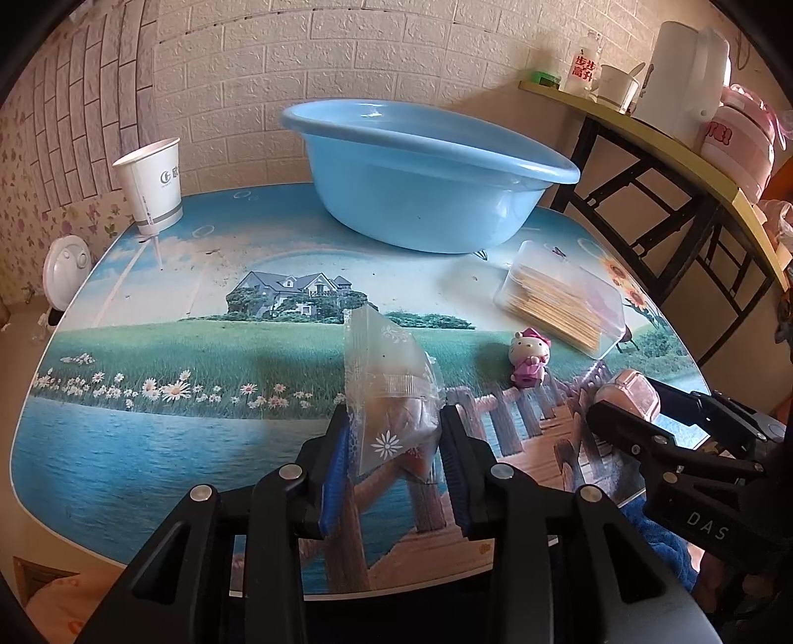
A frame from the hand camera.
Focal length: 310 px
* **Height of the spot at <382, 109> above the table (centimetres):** 8.7
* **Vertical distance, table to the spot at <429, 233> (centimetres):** 2.6
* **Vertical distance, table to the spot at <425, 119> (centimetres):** 8.2
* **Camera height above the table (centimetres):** 12.5
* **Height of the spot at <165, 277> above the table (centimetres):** 0.0
